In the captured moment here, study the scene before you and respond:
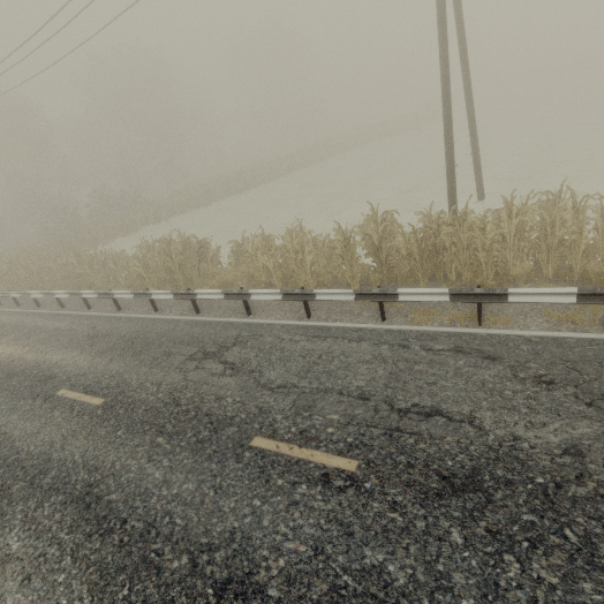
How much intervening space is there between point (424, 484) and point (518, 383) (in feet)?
7.70

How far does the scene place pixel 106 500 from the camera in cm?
556

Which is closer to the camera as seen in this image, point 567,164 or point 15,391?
point 15,391

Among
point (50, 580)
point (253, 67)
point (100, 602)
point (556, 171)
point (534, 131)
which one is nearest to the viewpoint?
point (100, 602)

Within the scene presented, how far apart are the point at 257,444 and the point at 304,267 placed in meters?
5.42

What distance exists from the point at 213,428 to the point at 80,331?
8.30 metres

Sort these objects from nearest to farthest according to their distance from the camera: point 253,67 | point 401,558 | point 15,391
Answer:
1. point 401,558
2. point 15,391
3. point 253,67

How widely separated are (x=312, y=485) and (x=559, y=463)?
2.99 metres

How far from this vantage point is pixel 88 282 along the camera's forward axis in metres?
17.3

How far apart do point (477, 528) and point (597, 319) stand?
199 inches

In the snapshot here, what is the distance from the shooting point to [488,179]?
19.4 metres

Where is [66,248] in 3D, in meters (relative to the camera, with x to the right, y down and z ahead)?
(-17.06, -3.87, 26.33)

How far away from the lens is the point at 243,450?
227 inches

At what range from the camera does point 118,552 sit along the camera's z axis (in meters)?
4.79

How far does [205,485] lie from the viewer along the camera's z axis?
5352 millimetres

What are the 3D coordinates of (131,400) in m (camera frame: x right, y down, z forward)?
(-3.60, 2.08, 7.72)

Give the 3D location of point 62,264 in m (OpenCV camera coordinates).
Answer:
(-14.13, -2.21, 21.49)

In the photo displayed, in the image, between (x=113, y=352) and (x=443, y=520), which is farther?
(x=113, y=352)

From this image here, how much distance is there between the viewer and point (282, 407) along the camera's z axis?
6428 mm

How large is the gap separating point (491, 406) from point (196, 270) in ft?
39.3

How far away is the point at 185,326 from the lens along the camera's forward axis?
34.5 ft

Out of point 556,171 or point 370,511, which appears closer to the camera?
point 370,511

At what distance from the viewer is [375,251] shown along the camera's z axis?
9.81 meters
